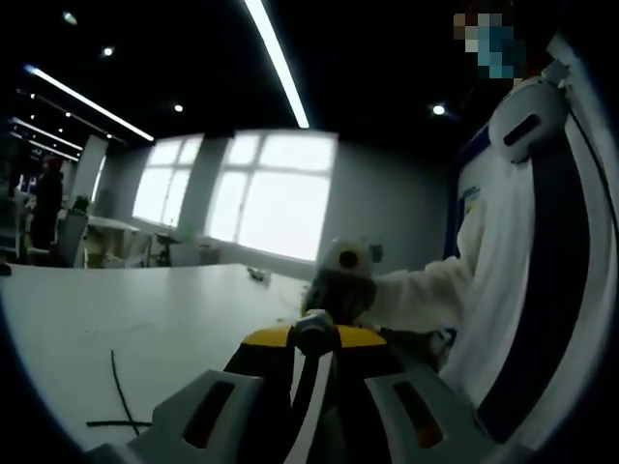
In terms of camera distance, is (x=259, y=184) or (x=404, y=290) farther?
(x=259, y=184)

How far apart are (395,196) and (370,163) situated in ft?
1.691

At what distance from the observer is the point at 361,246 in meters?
0.268

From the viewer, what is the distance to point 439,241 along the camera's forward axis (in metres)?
2.200

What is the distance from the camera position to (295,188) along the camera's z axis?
2.587 meters

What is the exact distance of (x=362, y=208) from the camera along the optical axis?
2395mm

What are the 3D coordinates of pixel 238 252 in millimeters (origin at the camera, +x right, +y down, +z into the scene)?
(-992, 265, 2623)

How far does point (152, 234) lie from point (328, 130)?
3.024m

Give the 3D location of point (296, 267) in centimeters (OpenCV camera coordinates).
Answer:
(-19.5, 42.1, 249.4)

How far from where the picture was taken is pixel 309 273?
8.089 feet

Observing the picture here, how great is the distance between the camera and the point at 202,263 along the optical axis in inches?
92.75

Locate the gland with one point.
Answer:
[315, 329]

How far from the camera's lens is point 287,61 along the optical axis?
1277 mm

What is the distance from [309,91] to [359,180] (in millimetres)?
1274

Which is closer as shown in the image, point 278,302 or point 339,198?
point 278,302

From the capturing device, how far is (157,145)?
119.20 inches

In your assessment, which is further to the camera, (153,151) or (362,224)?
(153,151)

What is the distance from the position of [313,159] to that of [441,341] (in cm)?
254.2
